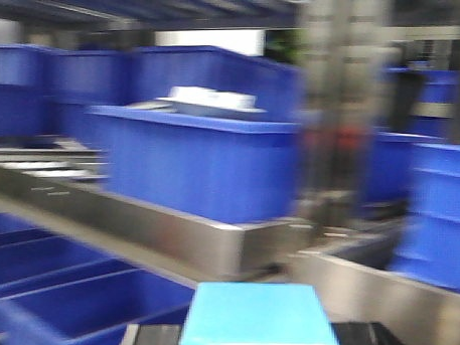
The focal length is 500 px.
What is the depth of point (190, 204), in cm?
78.1
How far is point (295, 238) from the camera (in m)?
0.73
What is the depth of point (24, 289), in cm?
147.0
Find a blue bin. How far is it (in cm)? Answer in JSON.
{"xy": [222, 170], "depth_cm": 72.5}
